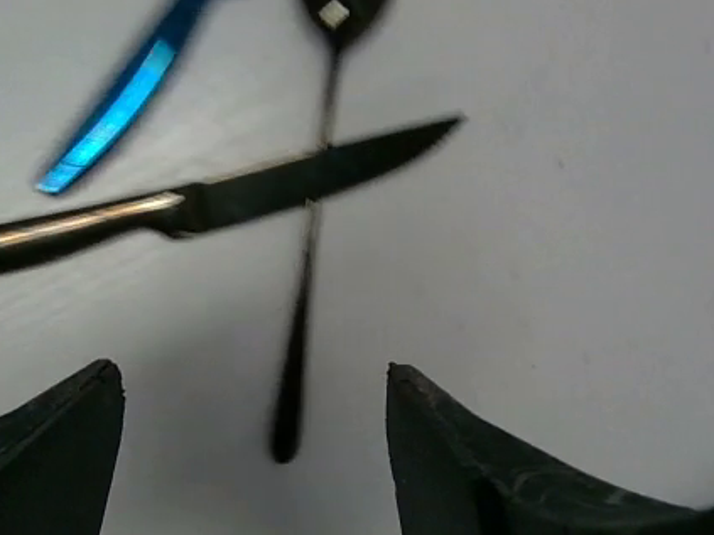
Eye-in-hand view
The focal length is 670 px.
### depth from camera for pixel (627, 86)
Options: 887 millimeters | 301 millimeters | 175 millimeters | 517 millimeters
301 millimeters

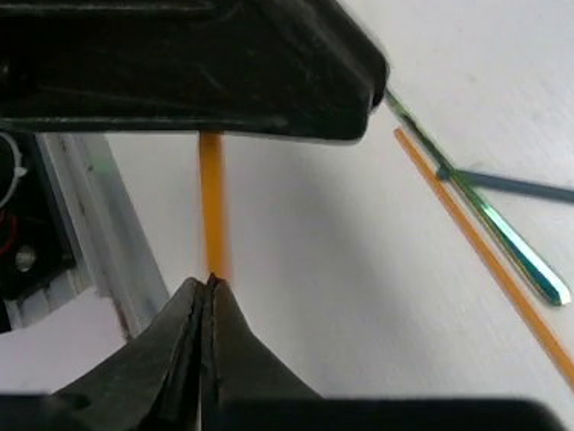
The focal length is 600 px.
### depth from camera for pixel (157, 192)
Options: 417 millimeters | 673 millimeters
417 millimeters

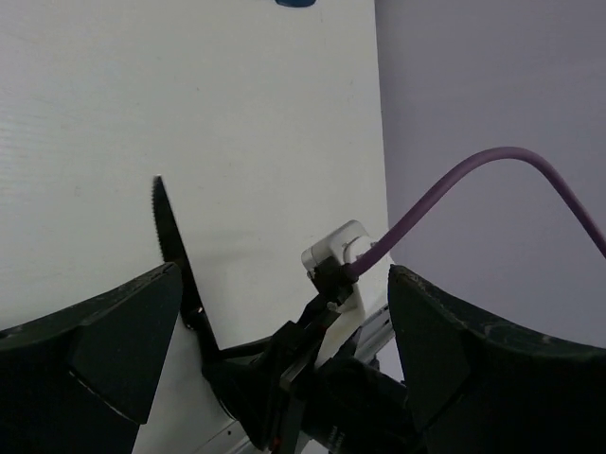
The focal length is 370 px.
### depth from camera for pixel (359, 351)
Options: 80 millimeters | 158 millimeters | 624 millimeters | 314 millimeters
624 millimeters

